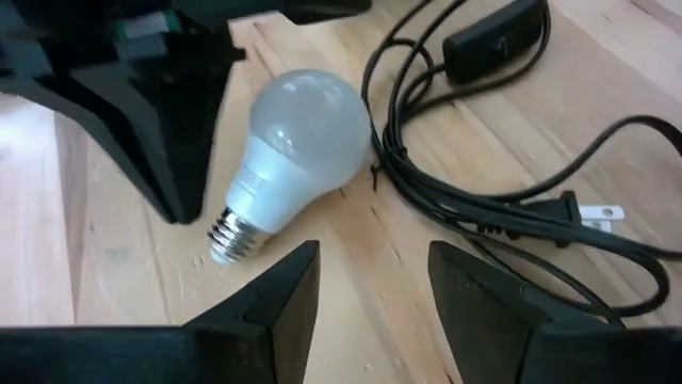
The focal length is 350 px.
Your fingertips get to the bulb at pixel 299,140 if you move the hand 0.028 m to the left, 0.029 m up and 0.039 m forward.
